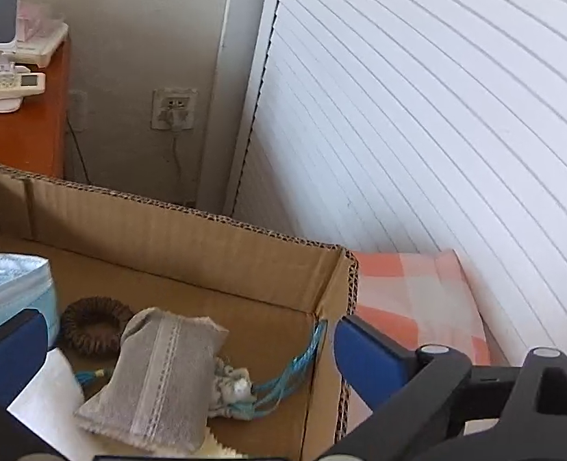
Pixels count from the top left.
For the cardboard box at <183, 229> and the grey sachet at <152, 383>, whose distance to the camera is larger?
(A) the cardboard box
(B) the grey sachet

(A)

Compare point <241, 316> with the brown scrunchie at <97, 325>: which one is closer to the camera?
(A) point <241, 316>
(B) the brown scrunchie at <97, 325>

(B)

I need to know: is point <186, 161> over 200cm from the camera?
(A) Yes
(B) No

(B)

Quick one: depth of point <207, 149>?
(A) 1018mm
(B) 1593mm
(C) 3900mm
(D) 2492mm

(A)

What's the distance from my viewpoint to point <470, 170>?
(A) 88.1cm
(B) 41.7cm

(B)

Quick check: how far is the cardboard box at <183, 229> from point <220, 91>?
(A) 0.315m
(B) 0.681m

(B)

